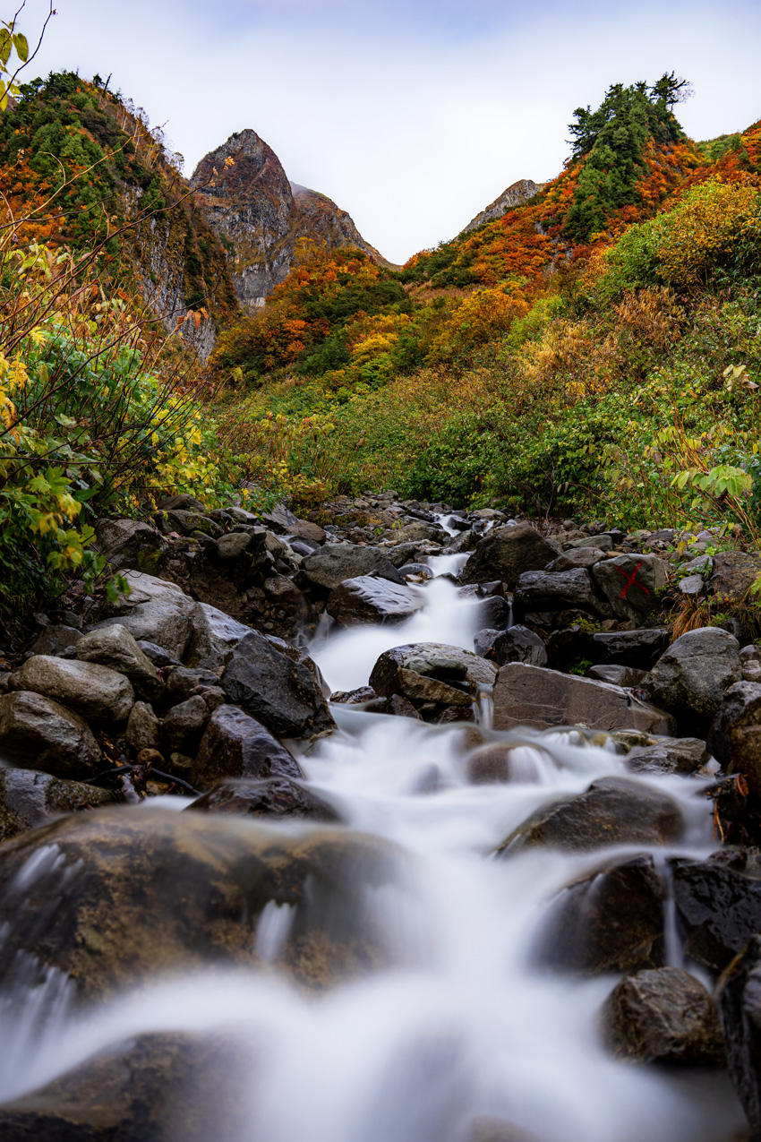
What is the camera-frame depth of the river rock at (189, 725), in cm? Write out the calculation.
Opposite edges: (191, 696), (191, 755)
Physical span across the line of sight ≈ 33.5 cm
Span in the image = 755 - 696 = 59 px
Focal length ≈ 660 px
Distance = focal length × physical span / span in the image = 660 × 33.5 / 59 = 374.7 cm
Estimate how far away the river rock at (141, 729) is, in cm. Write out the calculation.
Opposite edges: (138, 700), (138, 752)
Physical span across the line of sight ≈ 28.4 cm
Span in the image = 752 - 700 = 52 px
Distance = focal length × physical span / span in the image = 660 × 28.4 / 52 = 360.5 cm
